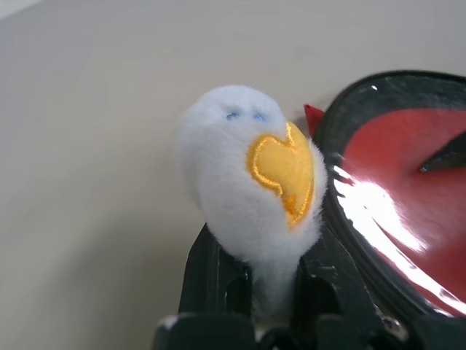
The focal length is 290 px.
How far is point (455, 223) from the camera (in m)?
0.129
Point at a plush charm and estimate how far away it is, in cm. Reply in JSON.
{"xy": [255, 175], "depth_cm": 6.1}
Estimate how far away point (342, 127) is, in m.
0.161
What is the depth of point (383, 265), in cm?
11.6
